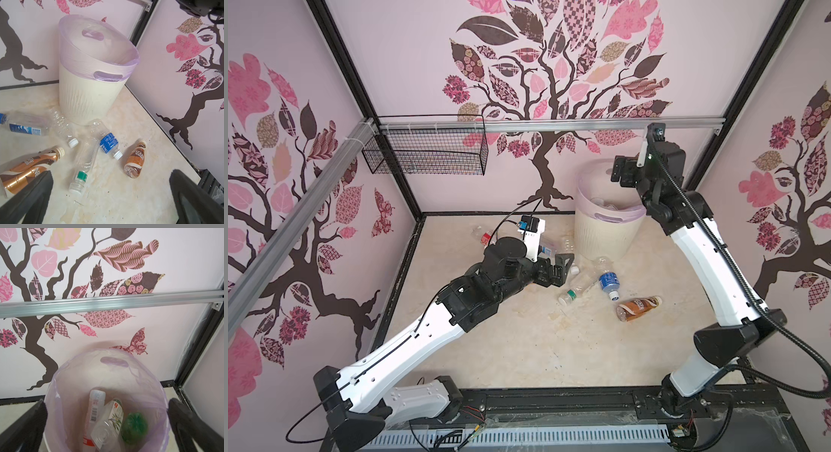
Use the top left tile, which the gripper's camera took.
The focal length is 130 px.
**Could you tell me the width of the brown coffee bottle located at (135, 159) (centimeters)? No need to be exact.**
6cm

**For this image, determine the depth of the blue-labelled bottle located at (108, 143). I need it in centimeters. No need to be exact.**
Depth: 46cm.

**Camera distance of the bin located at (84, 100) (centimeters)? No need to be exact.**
Roughly 42cm from the viewpoint.

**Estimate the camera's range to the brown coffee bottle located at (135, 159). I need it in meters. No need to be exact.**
The depth is 0.46m.

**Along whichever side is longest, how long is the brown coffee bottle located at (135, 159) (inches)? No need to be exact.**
I'd put the brown coffee bottle located at (135, 159) at 6in.

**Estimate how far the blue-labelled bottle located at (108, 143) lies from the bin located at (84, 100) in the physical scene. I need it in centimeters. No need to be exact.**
Around 17cm, point to point.

